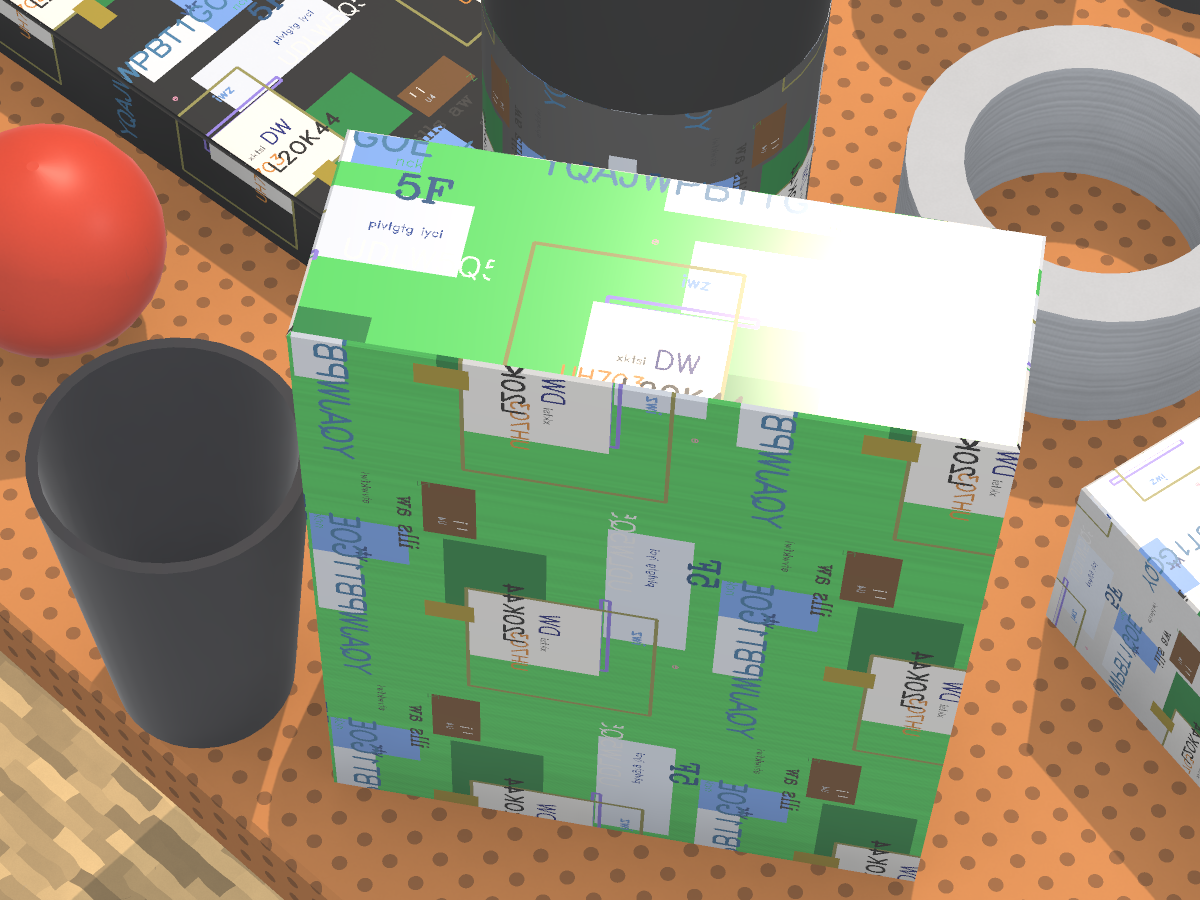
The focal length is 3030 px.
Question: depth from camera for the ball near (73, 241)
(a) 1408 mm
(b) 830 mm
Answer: (b) 830 mm

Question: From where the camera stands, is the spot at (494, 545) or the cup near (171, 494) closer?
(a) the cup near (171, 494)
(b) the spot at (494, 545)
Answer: (b) the spot at (494, 545)

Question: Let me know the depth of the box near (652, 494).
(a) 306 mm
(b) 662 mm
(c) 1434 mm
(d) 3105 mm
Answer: (b) 662 mm

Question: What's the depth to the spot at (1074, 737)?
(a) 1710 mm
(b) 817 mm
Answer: (b) 817 mm

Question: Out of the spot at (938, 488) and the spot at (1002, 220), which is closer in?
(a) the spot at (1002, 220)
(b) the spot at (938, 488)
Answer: (b) the spot at (938, 488)

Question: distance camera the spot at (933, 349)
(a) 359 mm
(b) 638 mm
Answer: (b) 638 mm

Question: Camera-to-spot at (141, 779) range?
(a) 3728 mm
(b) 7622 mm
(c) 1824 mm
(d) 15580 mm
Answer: (c) 1824 mm

